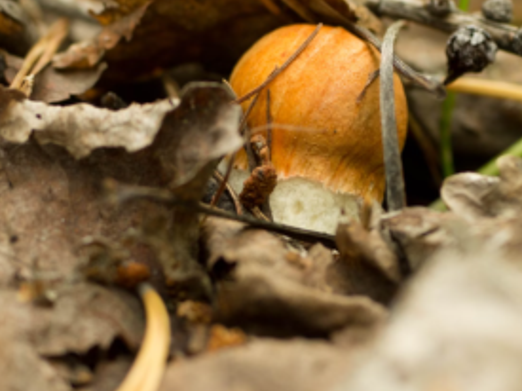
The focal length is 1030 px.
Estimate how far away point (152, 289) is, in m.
0.114
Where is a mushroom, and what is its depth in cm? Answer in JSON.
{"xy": [317, 122], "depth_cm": 13.1}
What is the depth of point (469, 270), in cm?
9.4
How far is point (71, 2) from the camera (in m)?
0.170
